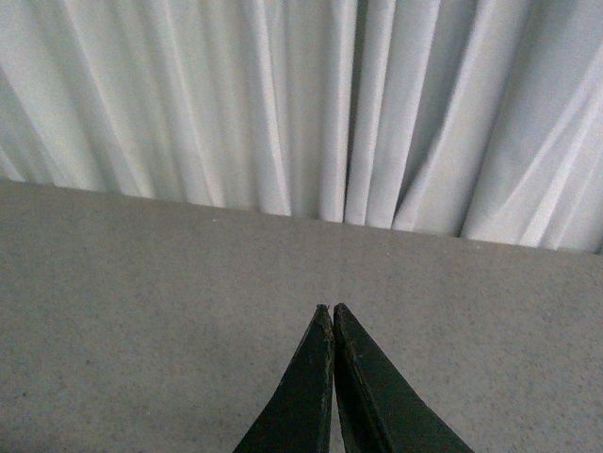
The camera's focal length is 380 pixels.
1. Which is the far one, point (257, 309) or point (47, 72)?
point (47, 72)
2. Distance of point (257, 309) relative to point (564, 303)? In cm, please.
roughly 36.0 cm
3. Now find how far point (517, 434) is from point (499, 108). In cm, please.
roughly 34.6 cm
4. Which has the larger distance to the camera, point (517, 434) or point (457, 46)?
point (457, 46)
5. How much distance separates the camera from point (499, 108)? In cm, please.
roughly 44.1 cm
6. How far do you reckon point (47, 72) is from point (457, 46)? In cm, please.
roughly 61.7 cm
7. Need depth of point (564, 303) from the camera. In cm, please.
roughly 43.5 cm
